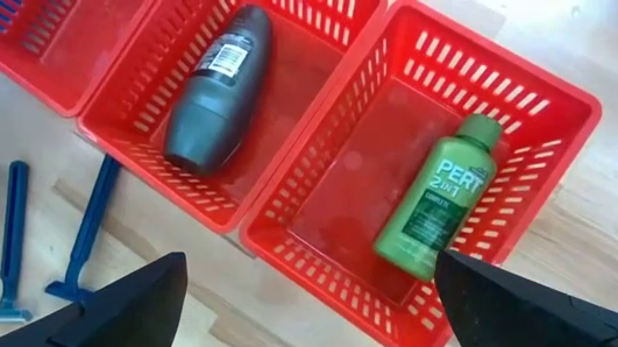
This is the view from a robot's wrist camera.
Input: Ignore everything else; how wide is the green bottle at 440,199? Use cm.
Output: 3.5 cm
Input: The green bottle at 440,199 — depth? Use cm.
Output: 20.8 cm
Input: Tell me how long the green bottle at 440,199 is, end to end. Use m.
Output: 0.099 m
